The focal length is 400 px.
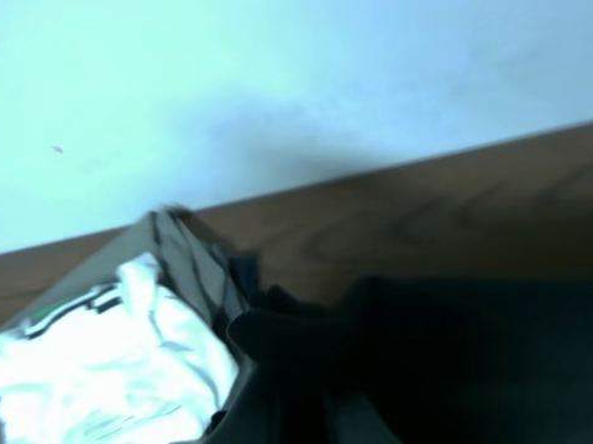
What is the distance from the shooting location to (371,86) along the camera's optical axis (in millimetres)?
449

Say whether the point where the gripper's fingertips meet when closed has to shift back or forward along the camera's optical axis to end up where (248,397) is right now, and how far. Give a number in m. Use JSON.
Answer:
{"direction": "back", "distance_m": 0.028}

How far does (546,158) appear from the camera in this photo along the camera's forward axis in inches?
21.35

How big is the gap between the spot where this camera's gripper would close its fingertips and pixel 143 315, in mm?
344

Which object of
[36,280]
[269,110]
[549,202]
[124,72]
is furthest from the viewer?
[36,280]

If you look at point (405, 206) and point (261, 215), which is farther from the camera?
point (261, 215)

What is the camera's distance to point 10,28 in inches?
13.52

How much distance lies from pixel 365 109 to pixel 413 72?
6.7 centimetres

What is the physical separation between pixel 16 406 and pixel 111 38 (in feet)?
1.162

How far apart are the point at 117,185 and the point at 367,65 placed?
346 mm

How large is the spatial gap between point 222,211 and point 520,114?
0.429 m

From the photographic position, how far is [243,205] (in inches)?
23.30

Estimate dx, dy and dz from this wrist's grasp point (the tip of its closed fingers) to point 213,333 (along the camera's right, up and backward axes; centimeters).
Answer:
(-7.9, -7.2, -28.4)

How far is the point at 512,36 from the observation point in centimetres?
41.8

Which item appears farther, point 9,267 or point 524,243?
point 9,267

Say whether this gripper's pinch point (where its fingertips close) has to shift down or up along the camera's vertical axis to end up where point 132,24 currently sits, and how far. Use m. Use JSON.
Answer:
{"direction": "up", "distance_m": 0.209}

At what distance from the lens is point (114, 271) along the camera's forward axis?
44.1 centimetres

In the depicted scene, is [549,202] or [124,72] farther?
[549,202]

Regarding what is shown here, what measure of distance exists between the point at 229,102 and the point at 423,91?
225 millimetres

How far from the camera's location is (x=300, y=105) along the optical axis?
45.9cm

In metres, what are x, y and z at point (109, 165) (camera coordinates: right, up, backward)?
(-0.230, 0.069, -0.496)

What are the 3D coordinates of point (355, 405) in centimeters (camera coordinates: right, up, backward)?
(1.0, -3.0, -6.5)

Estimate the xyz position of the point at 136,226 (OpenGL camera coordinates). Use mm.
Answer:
(-197, -5, -497)

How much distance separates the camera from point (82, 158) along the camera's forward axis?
0.478m

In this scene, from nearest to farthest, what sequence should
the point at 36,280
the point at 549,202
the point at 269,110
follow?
the point at 269,110 < the point at 549,202 < the point at 36,280

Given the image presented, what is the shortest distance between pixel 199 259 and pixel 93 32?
244 millimetres

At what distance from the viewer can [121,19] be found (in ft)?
1.148
